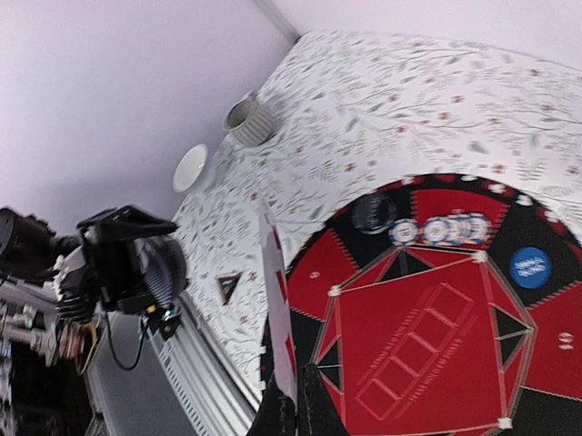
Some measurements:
**Question:** Tell me: the point at [412, 194] or the point at [373, 134], which is nearer the camera?
[A] the point at [373, 134] [B] the point at [412, 194]
**Answer:** B

**Question:** Tell me: the point at [65, 337] or the point at [290, 272], which is nearer the camera?
[A] the point at [290, 272] [B] the point at [65, 337]
**Answer:** A

**Question:** Tell me: the point at [537, 298] or the point at [523, 93], which is nearer the camera?
[A] the point at [537, 298] [B] the point at [523, 93]
**Answer:** A

**Question:** How far into the scene is the point at [95, 278], counting from the camera?
[A] 17.5 cm [B] 26.9 cm
**Answer:** B

